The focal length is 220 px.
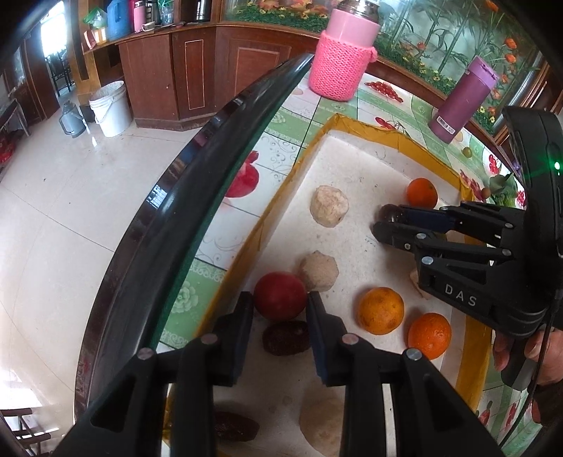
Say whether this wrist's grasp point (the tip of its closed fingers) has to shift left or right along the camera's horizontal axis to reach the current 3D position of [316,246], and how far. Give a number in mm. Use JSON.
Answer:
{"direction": "right", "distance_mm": 27}

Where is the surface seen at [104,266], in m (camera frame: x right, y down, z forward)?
(-0.825, 0.119, 0.777)

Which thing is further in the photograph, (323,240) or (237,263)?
(323,240)

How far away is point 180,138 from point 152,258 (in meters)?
1.360

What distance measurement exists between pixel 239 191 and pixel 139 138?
1506 millimetres

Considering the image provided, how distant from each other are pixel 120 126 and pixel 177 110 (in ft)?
1.780

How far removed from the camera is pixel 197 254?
5.39 inches

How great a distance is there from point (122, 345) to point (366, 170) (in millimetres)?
252

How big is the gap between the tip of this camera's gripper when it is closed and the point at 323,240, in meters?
0.055

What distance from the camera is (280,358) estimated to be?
0.116 meters

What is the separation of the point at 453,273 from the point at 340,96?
288 mm

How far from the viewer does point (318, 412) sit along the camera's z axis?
10.0 cm

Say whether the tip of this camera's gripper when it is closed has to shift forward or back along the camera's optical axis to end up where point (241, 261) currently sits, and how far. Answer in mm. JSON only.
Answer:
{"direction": "back", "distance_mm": 26}

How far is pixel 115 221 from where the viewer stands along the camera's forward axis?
879 mm

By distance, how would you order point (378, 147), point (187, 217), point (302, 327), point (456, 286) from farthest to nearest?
1. point (378, 147)
2. point (187, 217)
3. point (302, 327)
4. point (456, 286)

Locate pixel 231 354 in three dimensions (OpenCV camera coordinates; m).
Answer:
(-0.017, 0.041, 0.070)

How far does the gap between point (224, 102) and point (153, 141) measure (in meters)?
0.531

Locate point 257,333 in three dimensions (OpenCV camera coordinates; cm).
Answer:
(-1.3, 5.4, 12.0)

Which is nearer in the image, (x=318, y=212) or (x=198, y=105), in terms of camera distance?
(x=318, y=212)

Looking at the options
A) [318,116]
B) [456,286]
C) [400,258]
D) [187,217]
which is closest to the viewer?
[456,286]

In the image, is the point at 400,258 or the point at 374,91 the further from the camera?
the point at 374,91

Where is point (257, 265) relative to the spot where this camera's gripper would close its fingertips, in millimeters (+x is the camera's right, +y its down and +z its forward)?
(-13, -20, 8)

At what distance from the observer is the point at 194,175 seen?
0.153 meters

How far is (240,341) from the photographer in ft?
0.257

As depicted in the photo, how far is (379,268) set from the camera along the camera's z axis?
155mm

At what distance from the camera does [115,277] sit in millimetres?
121

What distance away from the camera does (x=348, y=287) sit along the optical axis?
144mm
